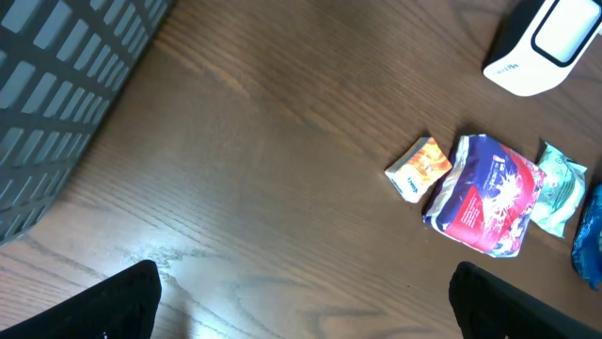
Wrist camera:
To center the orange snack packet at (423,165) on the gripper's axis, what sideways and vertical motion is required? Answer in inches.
The gripper should go 6.0 in to the right and 3.6 in down.

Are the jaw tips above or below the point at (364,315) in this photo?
In the photo, the jaw tips are above the point at (364,315).

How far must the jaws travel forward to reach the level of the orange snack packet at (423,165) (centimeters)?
27.7 cm.

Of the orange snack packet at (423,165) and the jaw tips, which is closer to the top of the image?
The orange snack packet at (423,165) is closer to the top edge than the jaw tips.

